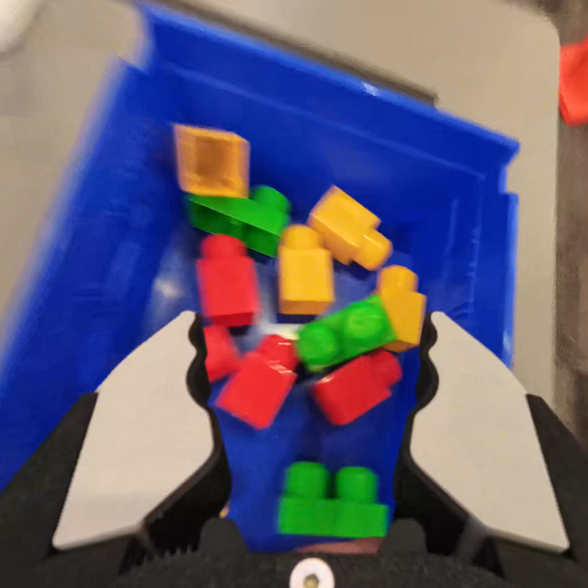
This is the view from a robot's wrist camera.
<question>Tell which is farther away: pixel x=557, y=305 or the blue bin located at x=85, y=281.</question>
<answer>pixel x=557, y=305</answer>
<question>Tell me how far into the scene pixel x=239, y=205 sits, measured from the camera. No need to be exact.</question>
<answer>~25 cm</answer>
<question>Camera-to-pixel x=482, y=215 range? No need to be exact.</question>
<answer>~22 cm</answer>
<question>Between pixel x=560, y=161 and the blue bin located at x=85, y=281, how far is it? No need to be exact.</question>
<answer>~169 cm</answer>
